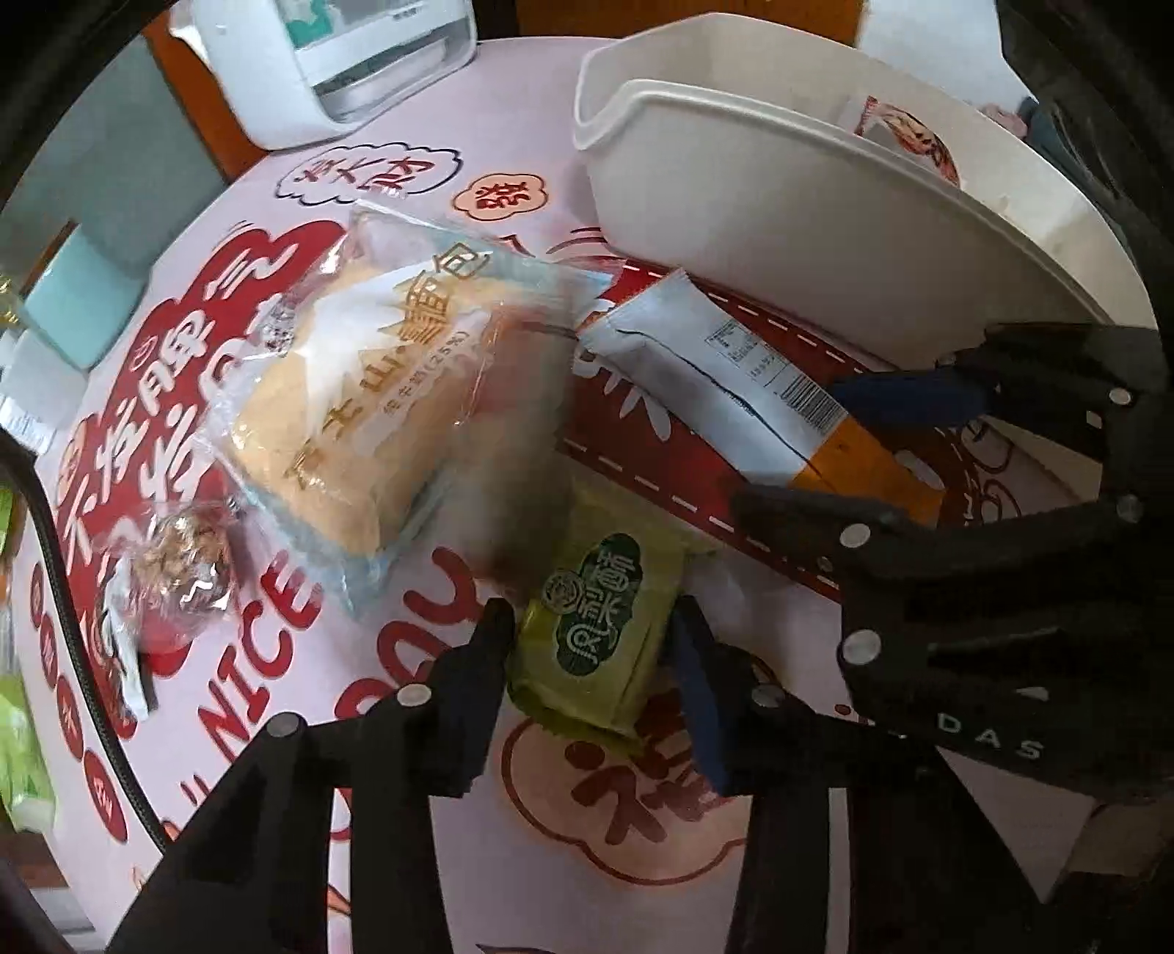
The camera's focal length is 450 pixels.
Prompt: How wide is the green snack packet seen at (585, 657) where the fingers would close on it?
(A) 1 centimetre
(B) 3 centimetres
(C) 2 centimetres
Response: B

